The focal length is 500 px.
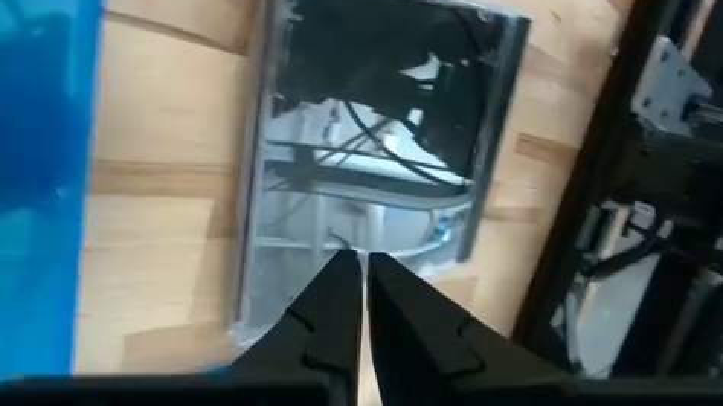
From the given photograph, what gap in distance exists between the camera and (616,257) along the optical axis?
39.3 centimetres

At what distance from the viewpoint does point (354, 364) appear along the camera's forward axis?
63 mm

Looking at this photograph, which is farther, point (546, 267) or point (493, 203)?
point (546, 267)

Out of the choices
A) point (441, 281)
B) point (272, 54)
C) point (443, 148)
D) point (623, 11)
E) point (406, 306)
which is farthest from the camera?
point (623, 11)

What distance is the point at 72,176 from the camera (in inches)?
4.43

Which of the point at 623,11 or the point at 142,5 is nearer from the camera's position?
the point at 142,5

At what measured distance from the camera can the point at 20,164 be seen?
0.103 m

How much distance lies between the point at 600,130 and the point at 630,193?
4.7cm

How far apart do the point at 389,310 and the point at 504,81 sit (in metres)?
0.184

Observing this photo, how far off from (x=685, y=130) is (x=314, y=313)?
44.9cm

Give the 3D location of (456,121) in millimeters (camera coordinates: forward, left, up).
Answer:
(226, -42, 37)

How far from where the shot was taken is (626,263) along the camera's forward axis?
1.297 ft

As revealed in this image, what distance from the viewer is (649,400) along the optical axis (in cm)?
3.7

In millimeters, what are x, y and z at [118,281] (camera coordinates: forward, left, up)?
(136, 69, -22)

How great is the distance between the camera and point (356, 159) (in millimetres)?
188

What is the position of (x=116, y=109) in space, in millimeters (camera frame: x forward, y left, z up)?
(119, 62, 24)

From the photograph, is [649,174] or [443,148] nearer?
[443,148]

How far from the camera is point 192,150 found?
5.45 inches

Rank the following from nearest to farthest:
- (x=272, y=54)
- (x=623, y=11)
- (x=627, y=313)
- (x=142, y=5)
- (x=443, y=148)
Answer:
(x=142, y=5), (x=272, y=54), (x=443, y=148), (x=623, y=11), (x=627, y=313)

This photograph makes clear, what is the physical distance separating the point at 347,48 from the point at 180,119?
0.208 feet

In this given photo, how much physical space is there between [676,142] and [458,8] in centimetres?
20.6

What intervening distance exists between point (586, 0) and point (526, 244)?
0.154 m

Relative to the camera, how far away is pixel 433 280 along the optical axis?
0.268m
